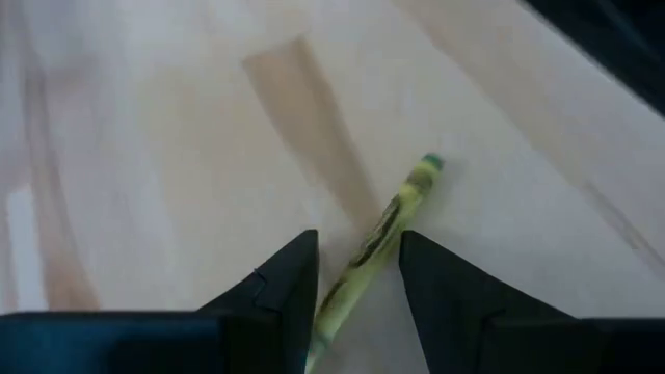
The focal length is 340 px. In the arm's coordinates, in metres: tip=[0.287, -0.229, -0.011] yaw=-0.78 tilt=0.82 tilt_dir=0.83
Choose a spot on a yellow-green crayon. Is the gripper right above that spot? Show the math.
Yellow-green crayon: at (376, 241)
Spot straight below the gripper: (366, 248)
Offset right in the picture ≈ 0.003 m
Offset up in the picture ≈ -0.001 m
Picture right, in the arm's axes = (cos(yaw), sin(yaw)) = (cos(-0.78), sin(-0.78)) = (0.711, -0.703)
Picture up, in the arm's axes = (-sin(yaw), cos(yaw)) = (0.703, 0.711)
Move = offset right × picture right + offset up × picture up = 0.003 × (0.711, -0.703) + (-0.001) × (0.703, 0.711) = (0.001, -0.003) m
Target = tip + move = (0.287, -0.229) + (0.001, -0.003) = (0.288, -0.232) m
Distance to move = √(0.001² + (-0.003)²) = 0.003 m
Lined up (within 0.02 m)? 0.003 < 0.02, so yes
